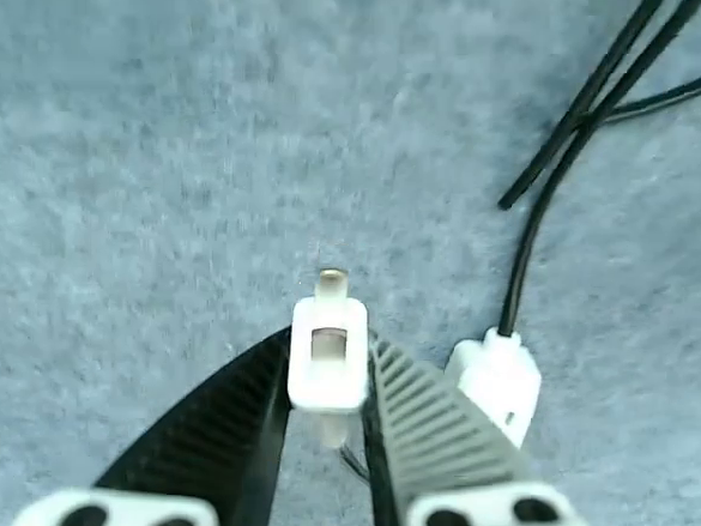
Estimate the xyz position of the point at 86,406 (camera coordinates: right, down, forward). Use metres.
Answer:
(-0.104, 0.057, 0.213)

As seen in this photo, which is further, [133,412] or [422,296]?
[133,412]

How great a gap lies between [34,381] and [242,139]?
13.1 centimetres

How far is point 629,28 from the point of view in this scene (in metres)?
0.138

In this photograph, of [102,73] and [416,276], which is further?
[416,276]

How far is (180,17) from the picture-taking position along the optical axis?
5.55 inches

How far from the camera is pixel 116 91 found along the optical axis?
15.1 cm

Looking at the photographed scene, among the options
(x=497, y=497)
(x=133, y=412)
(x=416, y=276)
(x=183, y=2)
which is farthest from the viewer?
(x=133, y=412)

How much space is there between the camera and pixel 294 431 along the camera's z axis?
0.219 meters

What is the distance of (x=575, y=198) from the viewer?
169 millimetres

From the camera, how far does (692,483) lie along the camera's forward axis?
23.3 centimetres

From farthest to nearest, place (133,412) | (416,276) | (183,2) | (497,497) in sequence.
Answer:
(133,412), (416,276), (183,2), (497,497)

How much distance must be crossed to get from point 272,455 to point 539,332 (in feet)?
0.406

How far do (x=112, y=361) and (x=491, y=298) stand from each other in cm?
14.1

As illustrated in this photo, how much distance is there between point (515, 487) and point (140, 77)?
13.6 cm

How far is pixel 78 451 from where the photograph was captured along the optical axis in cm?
22.5

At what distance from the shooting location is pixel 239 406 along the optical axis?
10.2 cm

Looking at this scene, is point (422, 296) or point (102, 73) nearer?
point (102, 73)

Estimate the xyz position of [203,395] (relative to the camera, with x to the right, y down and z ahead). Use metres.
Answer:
(-0.028, 0.026, 0.103)

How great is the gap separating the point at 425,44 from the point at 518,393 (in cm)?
11.6

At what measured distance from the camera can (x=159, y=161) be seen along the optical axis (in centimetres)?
16.2

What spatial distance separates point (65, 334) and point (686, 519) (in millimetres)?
273

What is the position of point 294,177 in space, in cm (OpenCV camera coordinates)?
(-1.7, -2.6, 16.5)
